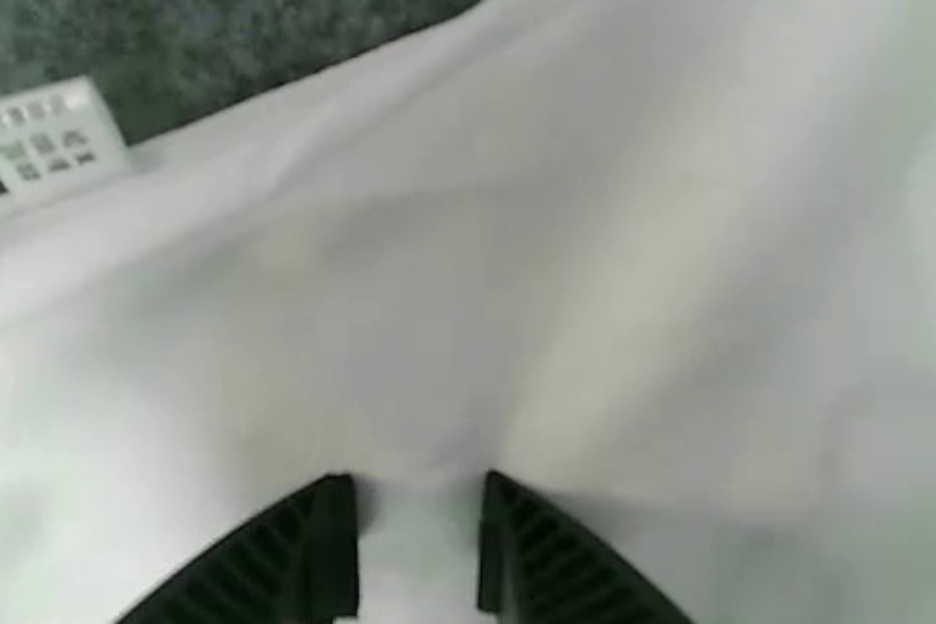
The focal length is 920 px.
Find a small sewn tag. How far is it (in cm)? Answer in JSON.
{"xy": [48, 138], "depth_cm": 13.3}
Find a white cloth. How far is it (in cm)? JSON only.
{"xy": [686, 239], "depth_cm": 14.2}
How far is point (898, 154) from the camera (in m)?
0.137
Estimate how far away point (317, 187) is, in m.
0.140
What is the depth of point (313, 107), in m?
0.134
